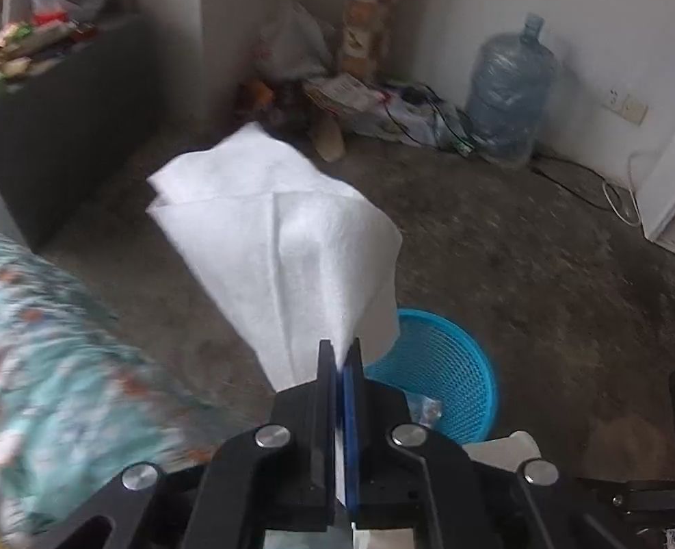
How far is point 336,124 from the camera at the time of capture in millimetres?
1207

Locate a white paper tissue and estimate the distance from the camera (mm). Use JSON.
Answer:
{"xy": [277, 231], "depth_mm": 139}

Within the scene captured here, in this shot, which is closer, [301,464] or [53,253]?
[301,464]

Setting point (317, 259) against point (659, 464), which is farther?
point (659, 464)

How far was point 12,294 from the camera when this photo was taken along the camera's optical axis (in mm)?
271

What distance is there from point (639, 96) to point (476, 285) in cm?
95.3

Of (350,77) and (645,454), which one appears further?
(350,77)

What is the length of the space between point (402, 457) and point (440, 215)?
1.08 m

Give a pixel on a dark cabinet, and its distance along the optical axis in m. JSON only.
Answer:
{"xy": [57, 134], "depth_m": 0.804}

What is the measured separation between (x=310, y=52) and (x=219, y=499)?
1.43 m

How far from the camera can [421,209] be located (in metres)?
1.10

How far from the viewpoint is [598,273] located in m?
1.05

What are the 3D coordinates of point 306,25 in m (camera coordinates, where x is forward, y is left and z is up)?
(1.204, 0.099, 0.811)

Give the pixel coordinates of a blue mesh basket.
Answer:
[440, 375]

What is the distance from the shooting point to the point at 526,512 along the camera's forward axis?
0.06 meters

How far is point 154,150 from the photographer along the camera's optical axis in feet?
3.75

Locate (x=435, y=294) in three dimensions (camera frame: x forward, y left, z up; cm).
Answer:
(94.5, -22.5, -4.6)

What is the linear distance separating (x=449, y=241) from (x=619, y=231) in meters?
0.67

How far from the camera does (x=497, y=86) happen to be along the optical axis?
1.11 meters

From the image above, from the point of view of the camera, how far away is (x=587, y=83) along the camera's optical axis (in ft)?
3.78
